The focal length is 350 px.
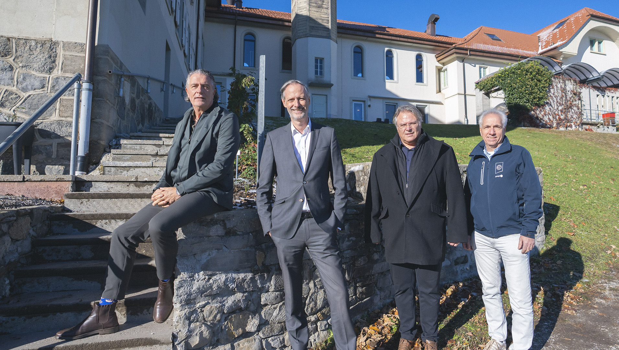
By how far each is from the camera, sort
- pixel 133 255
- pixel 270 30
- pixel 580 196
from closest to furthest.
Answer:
pixel 133 255, pixel 580 196, pixel 270 30

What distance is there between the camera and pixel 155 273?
3.01 m

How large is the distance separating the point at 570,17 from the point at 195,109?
31421 mm

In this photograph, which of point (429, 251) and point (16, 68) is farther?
point (16, 68)

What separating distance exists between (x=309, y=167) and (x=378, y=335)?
1.79 meters

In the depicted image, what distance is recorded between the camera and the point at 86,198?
3656 millimetres

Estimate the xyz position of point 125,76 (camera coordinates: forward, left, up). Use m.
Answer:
(5.70, 3.04, 1.62)

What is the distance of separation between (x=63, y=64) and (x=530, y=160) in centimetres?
589

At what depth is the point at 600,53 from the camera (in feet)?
79.3

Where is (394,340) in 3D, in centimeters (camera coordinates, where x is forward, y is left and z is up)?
(317, -78, -152)

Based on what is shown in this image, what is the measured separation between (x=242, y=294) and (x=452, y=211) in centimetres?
183

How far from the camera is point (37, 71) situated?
4875 mm

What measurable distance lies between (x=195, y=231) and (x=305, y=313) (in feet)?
3.99

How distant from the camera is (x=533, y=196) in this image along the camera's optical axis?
2.70 metres

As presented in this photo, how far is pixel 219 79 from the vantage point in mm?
19734

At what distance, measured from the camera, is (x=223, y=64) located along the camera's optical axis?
20203 mm

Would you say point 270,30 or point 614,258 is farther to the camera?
point 270,30

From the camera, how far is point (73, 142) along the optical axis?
4.54 metres

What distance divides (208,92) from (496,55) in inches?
990

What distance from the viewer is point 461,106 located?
22016 mm

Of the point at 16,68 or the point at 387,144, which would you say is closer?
the point at 387,144

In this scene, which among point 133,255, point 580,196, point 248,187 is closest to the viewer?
point 133,255

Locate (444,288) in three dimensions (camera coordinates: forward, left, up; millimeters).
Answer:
(4211, -1642, -1381)
